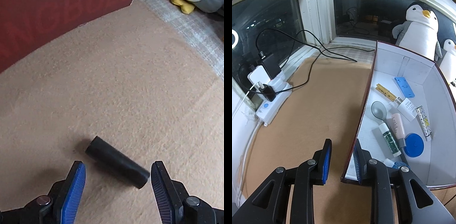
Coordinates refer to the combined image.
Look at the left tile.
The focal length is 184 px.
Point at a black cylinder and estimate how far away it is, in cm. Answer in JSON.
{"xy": [117, 162], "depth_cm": 12.5}
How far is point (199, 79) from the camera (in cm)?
18.9
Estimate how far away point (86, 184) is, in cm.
12.8
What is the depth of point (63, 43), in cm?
16.5
